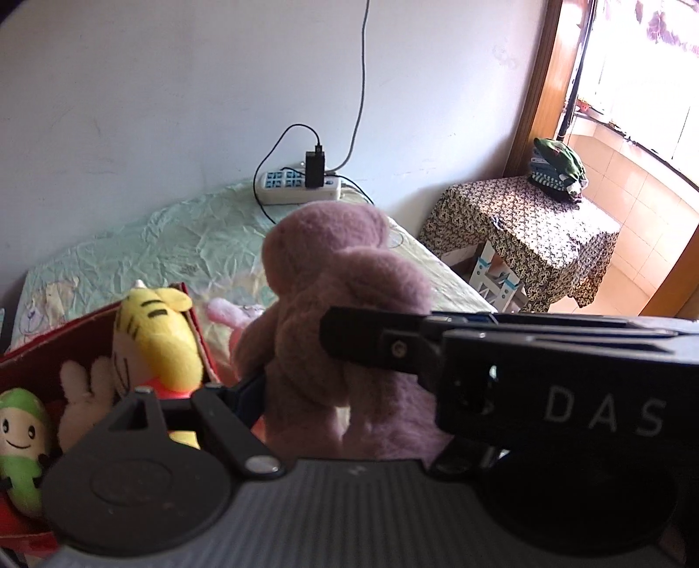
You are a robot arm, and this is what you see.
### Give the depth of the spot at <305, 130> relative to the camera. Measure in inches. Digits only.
26.9

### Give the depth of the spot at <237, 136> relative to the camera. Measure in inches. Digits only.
23.5

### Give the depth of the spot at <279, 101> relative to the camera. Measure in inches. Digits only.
23.5

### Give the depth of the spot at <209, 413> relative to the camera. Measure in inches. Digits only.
3.1

